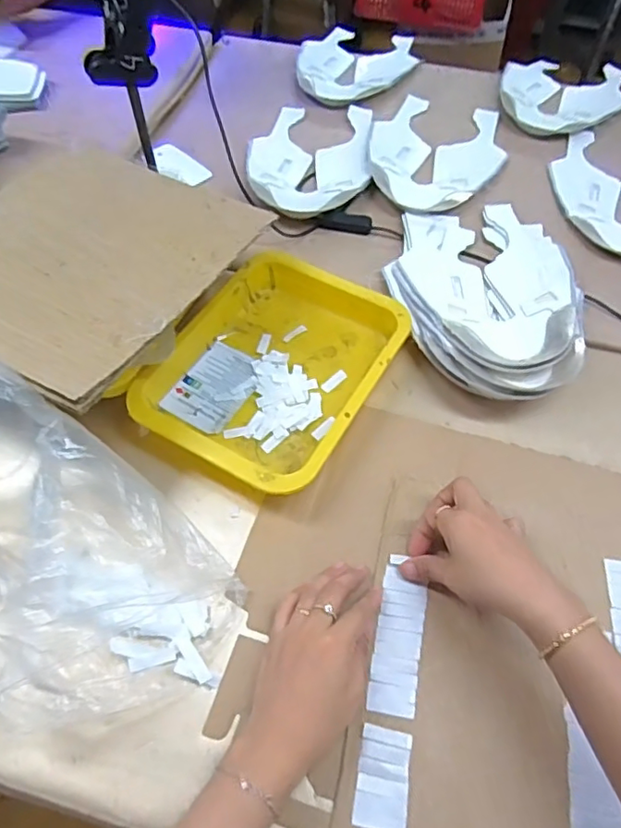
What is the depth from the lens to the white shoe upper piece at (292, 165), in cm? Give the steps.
Edge pixels: (245, 162), (368, 162)
Real size across the view ≈ 16.7 cm
Size in the image = 368 − 245 = 123 px
Focal length ≈ 570 px
Distance from the camera = focal length × real size / size in the image = 570 × 16.7 / 123 = 77.4 cm
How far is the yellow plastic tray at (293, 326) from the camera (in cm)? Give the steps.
Edge pixels: (329, 273), (205, 462)
Real size across the view ≈ 23.0 cm
Size in the image = √((329 − 205)² + (462 − 273)²) = 226 px
Distance from the camera = focal length × real size / size in the image = 570 × 23.0 / 226 = 58.0 cm
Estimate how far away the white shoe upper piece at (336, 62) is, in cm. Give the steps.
Edge pixels: (295, 77), (413, 39)
Real size across the view ≈ 19.9 cm
Size in the image = √((413 − 295)² + (77 − 39)²) = 124 px
Distance from the camera = focal length × real size / size in the image = 570 × 19.9 / 124 = 91.5 cm
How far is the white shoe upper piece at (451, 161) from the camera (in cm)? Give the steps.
Edge pixels: (368, 155), (507, 155)
Real size across the view ≈ 19.3 cm
Size in the image = 507 − 368 = 139 px
Distance from the camera = focal length × real size / size in the image = 570 × 19.3 / 139 = 79.1 cm
